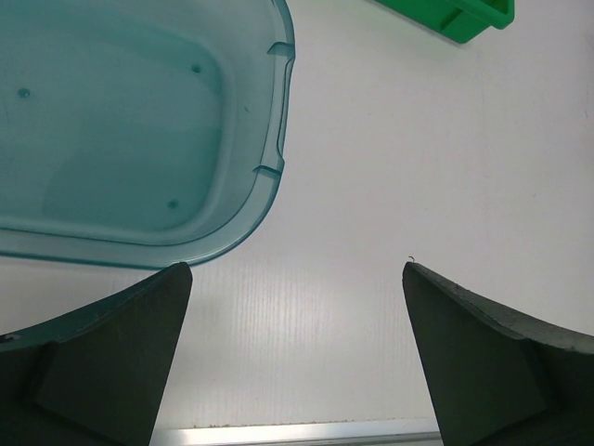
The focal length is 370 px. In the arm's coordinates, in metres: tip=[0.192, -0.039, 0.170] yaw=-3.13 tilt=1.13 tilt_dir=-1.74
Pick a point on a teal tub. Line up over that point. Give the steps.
Teal tub: pixel (277, 139)
Going straight down, the gripper lands at: (226, 289)
Offset right in the image ≈ 0.017 m
Offset up in the image ≈ 0.098 m
Image right, in the arm's axes = (cos(yaw), sin(yaw)) = (cos(-3.13), sin(-3.13)) = (-1.000, -0.012)
Image up, in the arm's axes = (-sin(yaw), cos(yaw)) = (0.012, -1.000)
Move = offset right * image right + offset up * image up = 0.017 * (-1.000, -0.012) + 0.098 * (0.012, -1.000) = (-0.016, -0.098) m
Goal = tip + move = (0.192, -0.039) + (-0.016, -0.098) = (0.176, -0.137) m
Length of the move = sqrt((-0.016)^2 + (-0.098)^2) = 0.099 m
Already lined up (within 0.02 m)? 0.099 >= 0.02, so no
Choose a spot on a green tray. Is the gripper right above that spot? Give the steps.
Green tray: pixel (464, 14)
Going straight down, the gripper lands at: (226, 289)
Offset right in the image ≈ 0.253 m
Offset up in the image ≈ 0.314 m
Image right, in the arm's axes = (cos(yaw), sin(yaw)) = (cos(-3.13), sin(-3.13)) = (-1.000, -0.012)
Image up, in the arm's axes = (-sin(yaw), cos(yaw)) = (0.012, -1.000)
Move = offset right * image right + offset up * image up = 0.253 * (-1.000, -0.012) + 0.314 * (0.012, -1.000) = (-0.249, -0.317) m
Goal = tip + move = (0.192, -0.039) + (-0.249, -0.317) = (-0.057, -0.356) m
Length of the move = sqrt((-0.249)^2 + (-0.317)^2) = 0.403 m
Lined up (within 0.02 m)? 0.403 >= 0.02, so no
